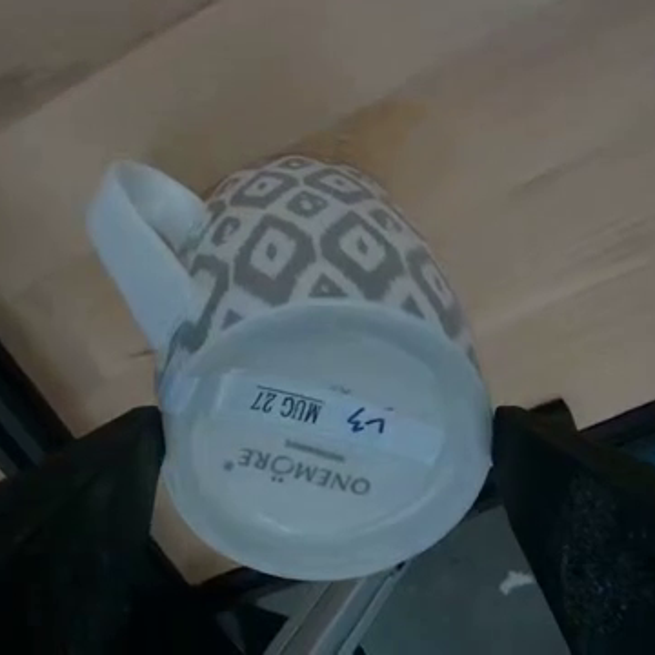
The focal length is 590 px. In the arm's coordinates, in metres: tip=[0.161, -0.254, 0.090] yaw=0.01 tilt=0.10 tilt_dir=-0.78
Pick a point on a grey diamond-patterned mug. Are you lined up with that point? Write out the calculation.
Grey diamond-patterned mug: pixel (319, 346)
Going straight down, the gripper lands at: (333, 436)
Offset right in the image ≈ -0.004 m
Offset up in the image ≈ 0.019 m
Image right, in the arm's axes = (cos(yaw), sin(yaw)) = (cos(0.01), sin(0.01)) = (1.000, 0.010)
Image up, in the arm's axes = (-sin(yaw), cos(yaw)) = (-0.010, 1.000)
Move = offset right · image right + offset up · image up = -0.004 · (1.000, 0.010) + 0.019 · (-0.010, 1.000) = (-0.004, 0.019) m
Target = tip + move = (0.161, -0.254) + (-0.004, 0.019) = (0.157, -0.235) m
Distance to move = √((-0.004)² + 0.019²) = 0.019 m
Lined up (within 0.02 m)? 0.019 < 0.02, so yes
